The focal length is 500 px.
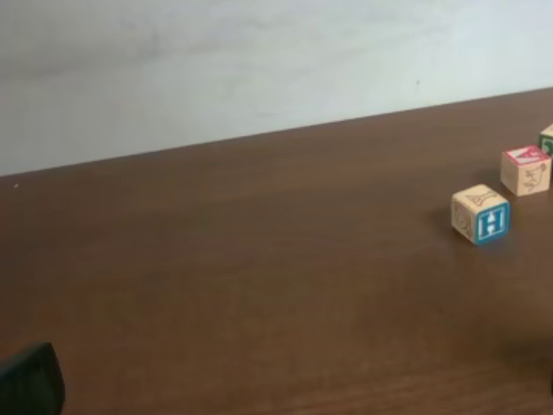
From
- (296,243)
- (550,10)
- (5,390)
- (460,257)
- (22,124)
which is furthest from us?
(22,124)

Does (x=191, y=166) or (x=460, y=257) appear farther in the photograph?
(x=191, y=166)

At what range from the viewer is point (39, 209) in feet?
1.861

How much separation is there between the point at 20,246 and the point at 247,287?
25.8 cm

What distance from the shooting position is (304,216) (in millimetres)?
456

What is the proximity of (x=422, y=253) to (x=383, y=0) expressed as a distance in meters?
0.312

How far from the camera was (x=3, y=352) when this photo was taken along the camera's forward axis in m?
0.381

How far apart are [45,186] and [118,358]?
0.339 m

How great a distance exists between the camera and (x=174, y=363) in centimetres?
33.9

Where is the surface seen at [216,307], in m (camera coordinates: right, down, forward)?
(-0.044, 0.073, 0.376)

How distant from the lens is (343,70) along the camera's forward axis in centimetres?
58.9

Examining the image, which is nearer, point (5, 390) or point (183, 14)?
point (5, 390)

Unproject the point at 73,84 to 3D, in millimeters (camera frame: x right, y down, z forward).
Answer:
(-239, -146, 606)

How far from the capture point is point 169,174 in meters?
0.582

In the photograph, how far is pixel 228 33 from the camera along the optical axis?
569 mm

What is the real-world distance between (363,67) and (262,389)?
0.408 m

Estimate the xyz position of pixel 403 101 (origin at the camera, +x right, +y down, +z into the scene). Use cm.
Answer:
(15.7, -13.1, 60.8)

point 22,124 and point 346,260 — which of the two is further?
point 22,124

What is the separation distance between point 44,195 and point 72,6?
0.215 metres

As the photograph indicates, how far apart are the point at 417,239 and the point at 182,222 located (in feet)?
0.731

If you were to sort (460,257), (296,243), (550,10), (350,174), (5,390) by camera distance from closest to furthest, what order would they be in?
(5,390)
(460,257)
(296,243)
(350,174)
(550,10)

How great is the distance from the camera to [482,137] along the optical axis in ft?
1.697

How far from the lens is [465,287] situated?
341mm
